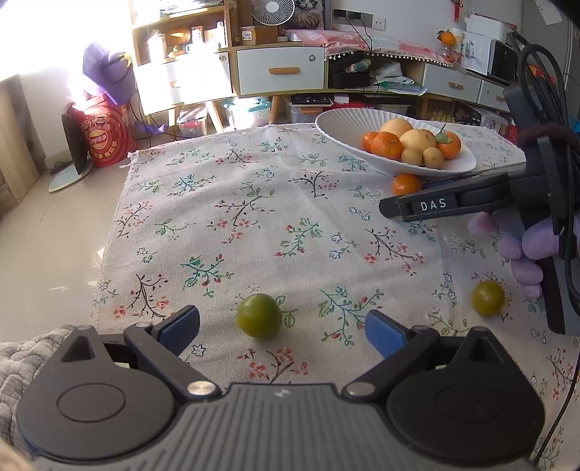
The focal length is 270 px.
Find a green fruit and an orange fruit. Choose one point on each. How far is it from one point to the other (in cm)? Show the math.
Green fruit: at (258, 311), depth ≈ 15.5 cm
Orange fruit: at (385, 144), depth ≈ 26.9 cm
Offset across the image ≈ 19.9 cm
Depth offset = 26.9 - 15.5 = 11.4 cm
Distance = √(offset across the image² + depth offset²) = √(19.9² + 11.4²) = 22.9 cm
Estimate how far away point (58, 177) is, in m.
1.01
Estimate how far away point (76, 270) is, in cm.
64.4
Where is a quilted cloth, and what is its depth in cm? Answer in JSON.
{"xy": [224, 218], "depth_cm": 24.4}
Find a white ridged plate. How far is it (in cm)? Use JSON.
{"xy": [345, 126], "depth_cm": 33.8}
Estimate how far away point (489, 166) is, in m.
0.33
